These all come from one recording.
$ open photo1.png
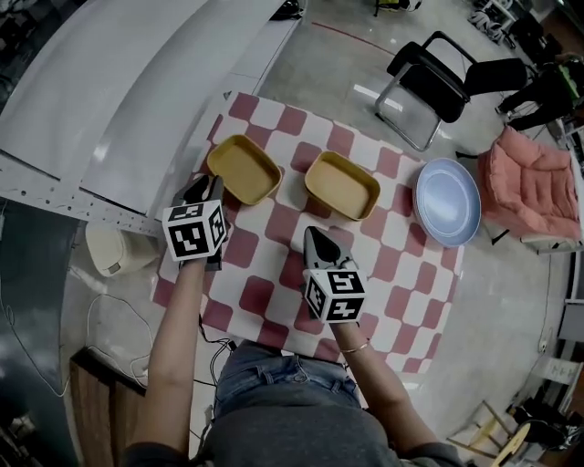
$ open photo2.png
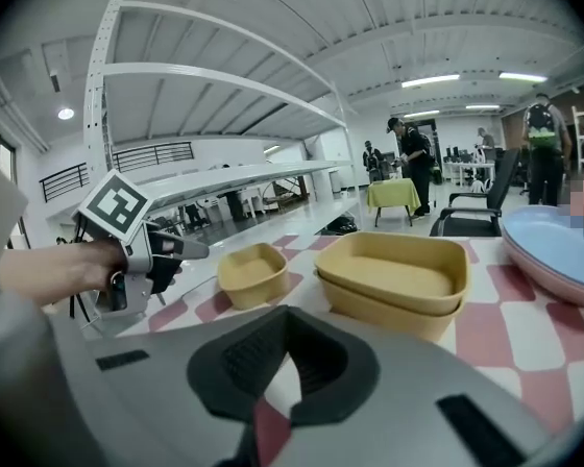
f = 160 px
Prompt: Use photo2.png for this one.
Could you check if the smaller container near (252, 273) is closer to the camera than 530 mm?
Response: Yes

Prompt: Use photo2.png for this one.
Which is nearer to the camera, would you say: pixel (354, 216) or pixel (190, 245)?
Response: Pixel (190, 245)

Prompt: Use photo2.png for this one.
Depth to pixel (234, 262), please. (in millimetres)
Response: 350 mm

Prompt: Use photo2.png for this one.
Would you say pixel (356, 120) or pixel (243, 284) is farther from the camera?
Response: Pixel (356, 120)

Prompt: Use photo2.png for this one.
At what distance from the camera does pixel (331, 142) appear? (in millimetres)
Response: 4746 mm

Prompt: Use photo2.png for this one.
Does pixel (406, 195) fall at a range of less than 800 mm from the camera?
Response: No

